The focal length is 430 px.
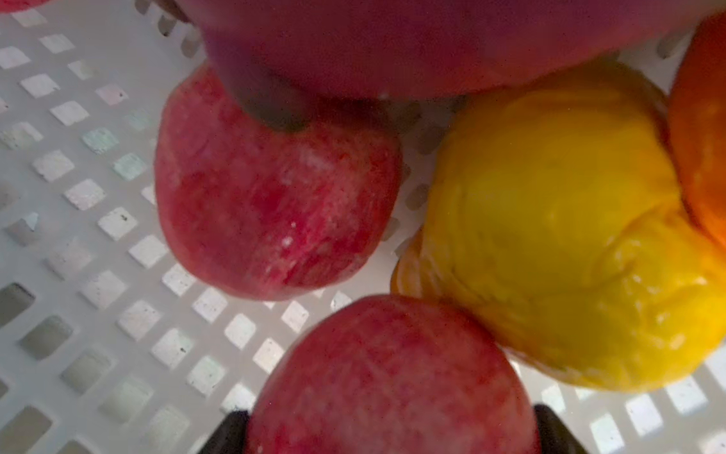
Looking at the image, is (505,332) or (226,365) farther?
(226,365)

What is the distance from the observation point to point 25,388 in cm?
9.2

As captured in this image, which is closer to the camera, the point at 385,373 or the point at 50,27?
the point at 385,373

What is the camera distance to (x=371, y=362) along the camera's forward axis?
7.4cm

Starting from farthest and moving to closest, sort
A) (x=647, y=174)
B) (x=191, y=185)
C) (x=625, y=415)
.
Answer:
1. (x=625, y=415)
2. (x=191, y=185)
3. (x=647, y=174)

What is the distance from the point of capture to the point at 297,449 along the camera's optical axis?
0.071 metres

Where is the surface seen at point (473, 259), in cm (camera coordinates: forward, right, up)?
(8.0, 2.1, -0.5)

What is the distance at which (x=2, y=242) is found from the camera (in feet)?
0.329

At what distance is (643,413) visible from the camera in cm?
10.6

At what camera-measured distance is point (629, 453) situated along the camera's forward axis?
105 mm

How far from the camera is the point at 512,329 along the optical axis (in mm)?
82

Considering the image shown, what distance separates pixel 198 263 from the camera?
0.098 meters

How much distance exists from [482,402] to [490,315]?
16mm

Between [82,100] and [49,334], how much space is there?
0.064 meters

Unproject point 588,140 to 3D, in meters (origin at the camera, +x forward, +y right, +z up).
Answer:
(0.068, 0.037, 0.013)

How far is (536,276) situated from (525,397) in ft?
0.072

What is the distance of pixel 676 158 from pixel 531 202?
0.078 feet

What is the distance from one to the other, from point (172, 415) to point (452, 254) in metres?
0.072

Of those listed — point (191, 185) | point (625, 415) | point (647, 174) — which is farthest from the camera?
point (625, 415)

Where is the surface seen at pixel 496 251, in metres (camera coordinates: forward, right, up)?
(0.076, 0.024, -0.004)

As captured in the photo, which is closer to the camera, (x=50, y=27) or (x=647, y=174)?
(x=647, y=174)

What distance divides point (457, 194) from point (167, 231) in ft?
0.210

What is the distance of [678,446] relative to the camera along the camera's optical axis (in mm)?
97
